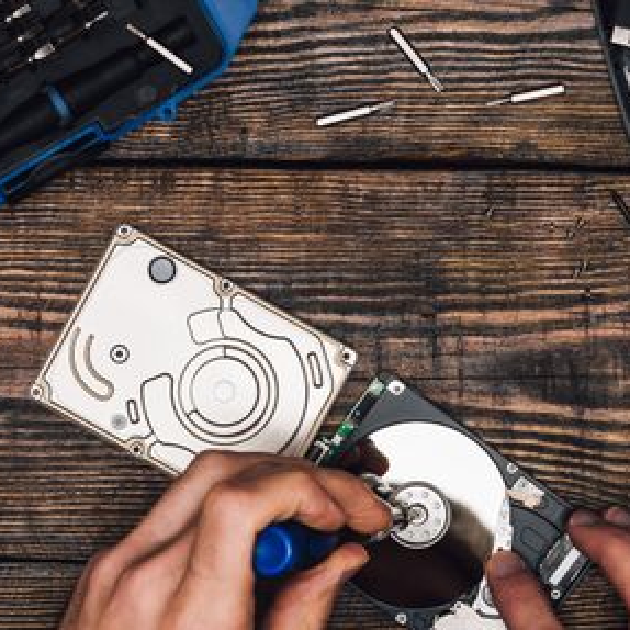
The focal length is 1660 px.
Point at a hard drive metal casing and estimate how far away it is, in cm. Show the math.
Location: (187, 363)
Endpoints: (62, 334), (336, 396)
Apparent span = sqrt((336 - 62)**2 + (396 - 334)**2) = 281 px
Physical span ~ 10.8 cm
Distance = focal length * physical span / apparent span = 1660 * 10.8 / 281 = 63.8 cm
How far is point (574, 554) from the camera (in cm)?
63.8
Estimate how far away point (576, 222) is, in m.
0.641
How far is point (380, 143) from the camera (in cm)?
64.3
